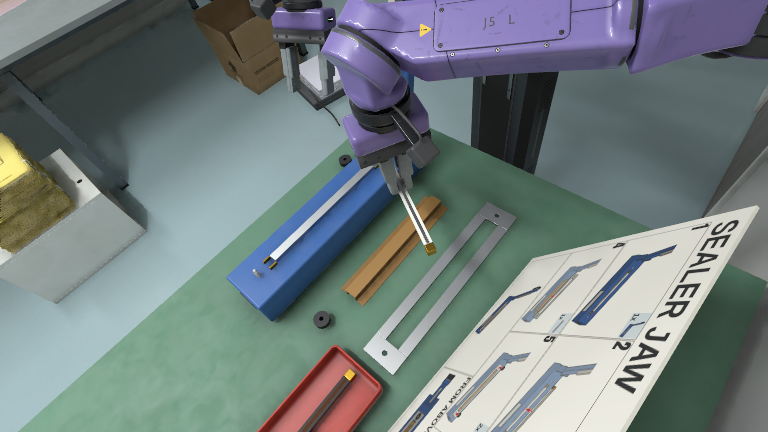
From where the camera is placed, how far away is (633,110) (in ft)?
5.995

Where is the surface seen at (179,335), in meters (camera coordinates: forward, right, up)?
(0.611, -0.316, -0.185)

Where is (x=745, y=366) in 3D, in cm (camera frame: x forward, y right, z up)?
(48.6, 44.4, -18.5)

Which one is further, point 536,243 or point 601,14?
point 536,243

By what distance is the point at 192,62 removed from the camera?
266.5 centimetres

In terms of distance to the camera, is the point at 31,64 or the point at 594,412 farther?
the point at 31,64

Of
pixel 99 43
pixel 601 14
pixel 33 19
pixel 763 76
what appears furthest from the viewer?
pixel 99 43

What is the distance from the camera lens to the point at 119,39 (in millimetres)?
2971

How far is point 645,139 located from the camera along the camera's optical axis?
1.721 metres

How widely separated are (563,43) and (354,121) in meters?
0.234

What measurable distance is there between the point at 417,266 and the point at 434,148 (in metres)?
0.263

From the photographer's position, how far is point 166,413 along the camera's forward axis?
54.6cm

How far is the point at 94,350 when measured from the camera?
60.49 inches

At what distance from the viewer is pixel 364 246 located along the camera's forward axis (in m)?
0.653

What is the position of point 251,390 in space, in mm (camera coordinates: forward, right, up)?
(546, -183, -241)

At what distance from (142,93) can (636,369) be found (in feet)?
9.798

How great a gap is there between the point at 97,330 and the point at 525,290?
1749mm

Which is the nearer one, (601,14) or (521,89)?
(601,14)

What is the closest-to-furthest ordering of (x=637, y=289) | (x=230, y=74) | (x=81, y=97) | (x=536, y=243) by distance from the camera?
(x=637, y=289) → (x=536, y=243) → (x=230, y=74) → (x=81, y=97)

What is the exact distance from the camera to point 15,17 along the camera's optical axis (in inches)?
63.93

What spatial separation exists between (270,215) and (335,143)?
1332 millimetres

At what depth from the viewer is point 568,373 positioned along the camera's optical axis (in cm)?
31.6

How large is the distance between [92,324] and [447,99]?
190.0cm
